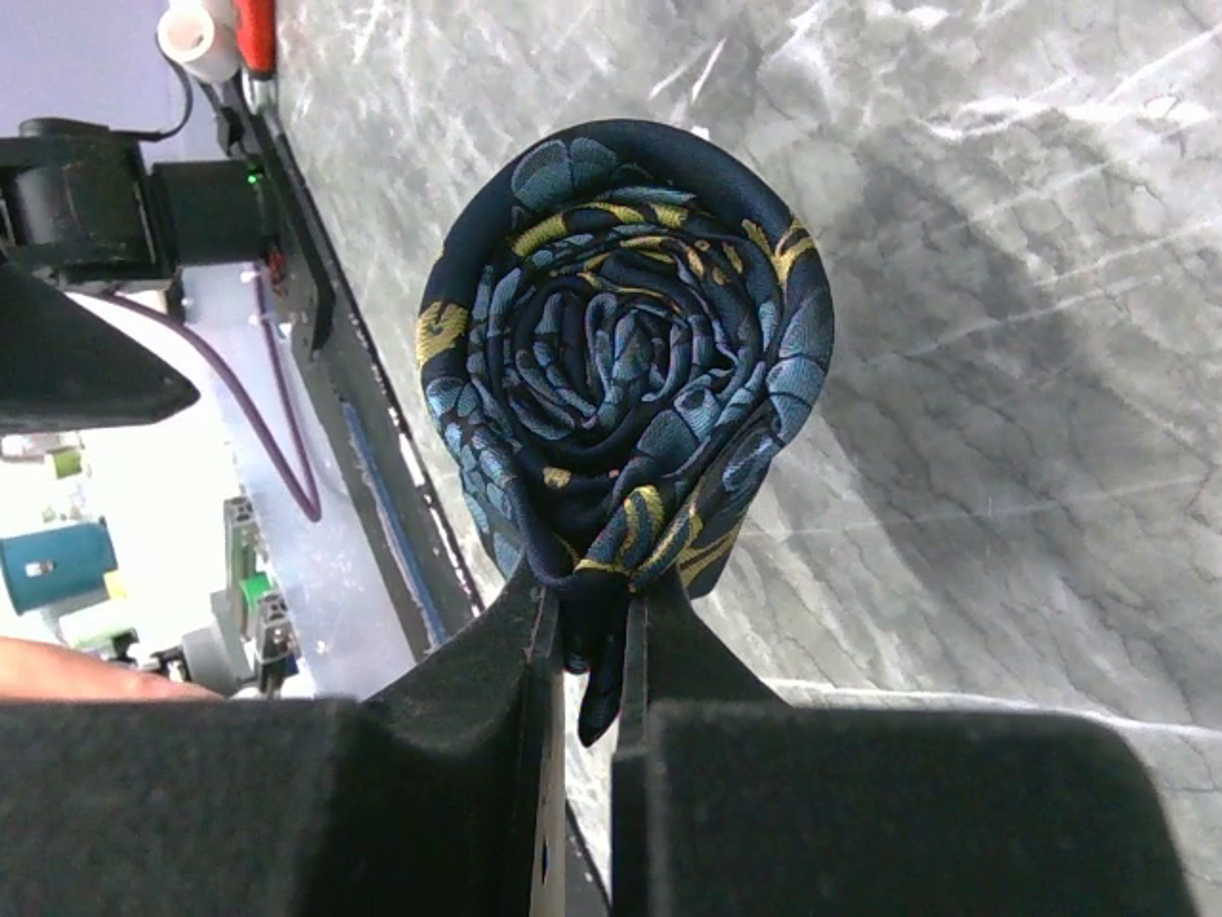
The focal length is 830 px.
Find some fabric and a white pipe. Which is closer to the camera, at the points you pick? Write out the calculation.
Fabric: at (627, 319), depth ≈ 12.9 cm
White pipe: at (216, 67), depth ≈ 49.3 cm
Comparison: 12.9 < 49.3
Closer to the camera: fabric
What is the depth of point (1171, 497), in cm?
13.2
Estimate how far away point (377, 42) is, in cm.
35.2
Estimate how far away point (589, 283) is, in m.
0.133
